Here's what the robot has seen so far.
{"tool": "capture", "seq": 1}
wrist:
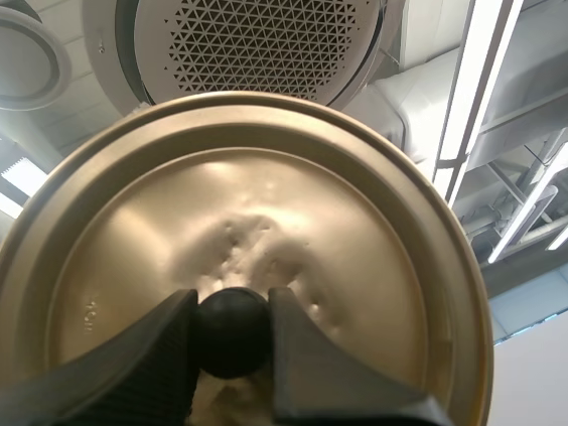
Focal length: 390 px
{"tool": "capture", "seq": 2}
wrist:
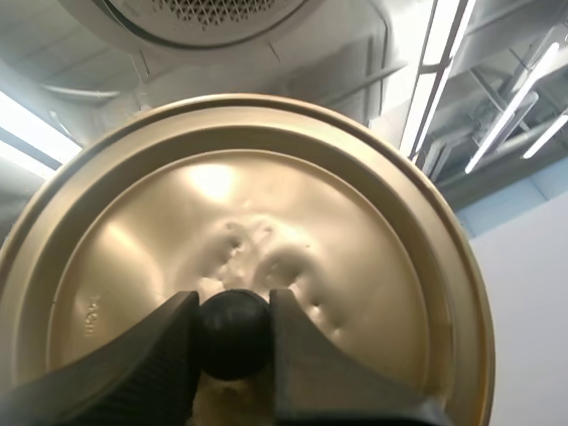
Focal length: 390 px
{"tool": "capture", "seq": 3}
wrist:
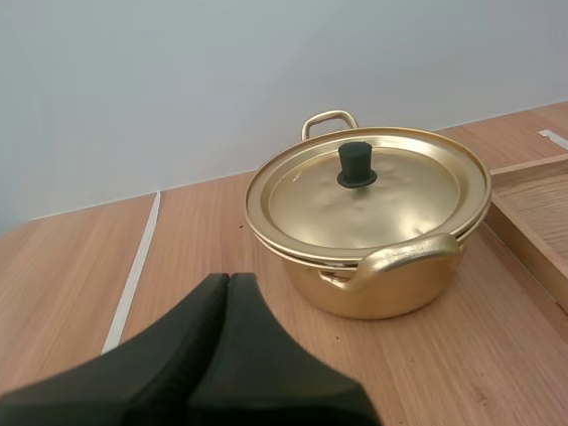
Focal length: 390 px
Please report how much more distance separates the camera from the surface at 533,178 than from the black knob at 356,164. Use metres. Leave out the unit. 0.08
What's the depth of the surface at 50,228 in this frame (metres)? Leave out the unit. 0.48
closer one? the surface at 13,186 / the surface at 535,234 surface at 535,234
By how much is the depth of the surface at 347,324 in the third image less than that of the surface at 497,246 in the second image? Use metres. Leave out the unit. 0.31
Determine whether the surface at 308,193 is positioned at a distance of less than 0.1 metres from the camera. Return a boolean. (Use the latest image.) false
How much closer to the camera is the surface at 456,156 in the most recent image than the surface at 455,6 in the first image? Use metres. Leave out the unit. 1.73
